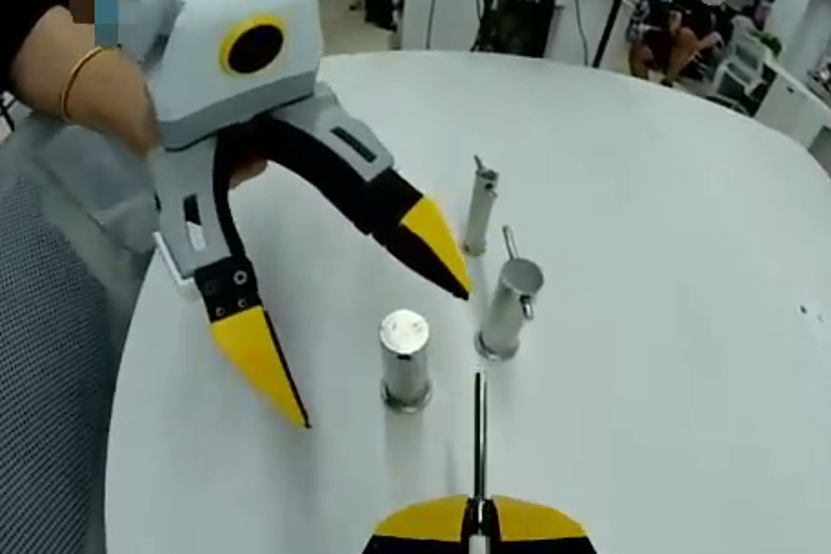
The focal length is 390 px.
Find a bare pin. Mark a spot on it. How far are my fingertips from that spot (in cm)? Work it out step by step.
Where the fingertips would meet: pixel (471, 504), depth ≈ 12.5 cm
Bare pin: pixel (406, 355), depth ≈ 14.1 cm
Forward = object depth − fingertip depth = 14.1 − 12.5 = 1.6 cm
Right of the fingertips ≈ -2.4 cm
Down from the fingertips ≈ -5.2 cm
Straight-line distance = √(forward² + right² + down²) = √(1.6² + (-2.4)² + (-5.2)²) = 5.9 cm
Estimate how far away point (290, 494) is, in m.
0.17
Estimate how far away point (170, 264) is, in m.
0.11
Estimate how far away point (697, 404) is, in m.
0.21
